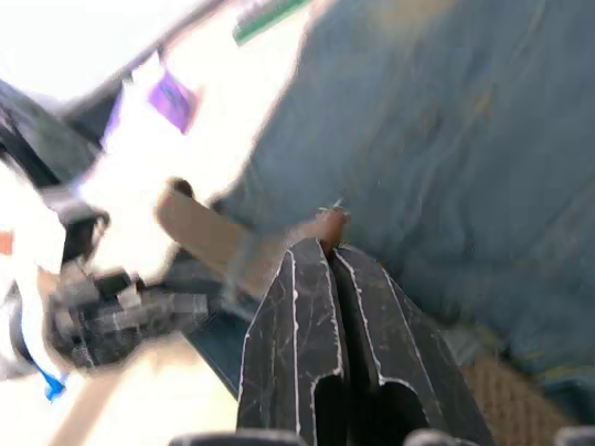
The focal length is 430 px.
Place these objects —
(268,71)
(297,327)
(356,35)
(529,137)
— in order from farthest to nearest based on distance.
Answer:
(268,71) > (356,35) > (529,137) > (297,327)

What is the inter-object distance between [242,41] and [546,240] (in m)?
0.473

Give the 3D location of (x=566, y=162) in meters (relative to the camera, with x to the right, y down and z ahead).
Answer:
(0.116, -0.026, 0.183)

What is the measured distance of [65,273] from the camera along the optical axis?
0.277m

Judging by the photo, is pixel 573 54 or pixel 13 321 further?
pixel 13 321

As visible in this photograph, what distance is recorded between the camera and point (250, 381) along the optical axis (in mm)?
63

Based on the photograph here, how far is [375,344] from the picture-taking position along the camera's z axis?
63mm

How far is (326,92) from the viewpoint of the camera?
13.81 inches

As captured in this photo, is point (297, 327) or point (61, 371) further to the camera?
point (61, 371)

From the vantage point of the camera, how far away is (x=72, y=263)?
28.0cm

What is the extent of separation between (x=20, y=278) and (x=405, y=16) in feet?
1.091

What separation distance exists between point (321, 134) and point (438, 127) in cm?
10.4

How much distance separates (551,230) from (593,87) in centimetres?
6.8

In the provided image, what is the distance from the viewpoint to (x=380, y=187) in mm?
257

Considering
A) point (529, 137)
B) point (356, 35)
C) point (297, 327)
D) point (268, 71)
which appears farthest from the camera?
point (268, 71)

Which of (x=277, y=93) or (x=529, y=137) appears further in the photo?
(x=277, y=93)

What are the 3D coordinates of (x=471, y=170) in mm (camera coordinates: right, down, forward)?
(87, -26, 215)

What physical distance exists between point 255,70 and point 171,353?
1.021 feet

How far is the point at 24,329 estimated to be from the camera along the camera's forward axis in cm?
27.2

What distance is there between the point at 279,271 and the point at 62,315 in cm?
23.0

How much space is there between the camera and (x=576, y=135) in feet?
0.611

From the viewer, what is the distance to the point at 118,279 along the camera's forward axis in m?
0.280

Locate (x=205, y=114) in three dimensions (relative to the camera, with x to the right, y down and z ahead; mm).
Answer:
(-110, -131, 518)
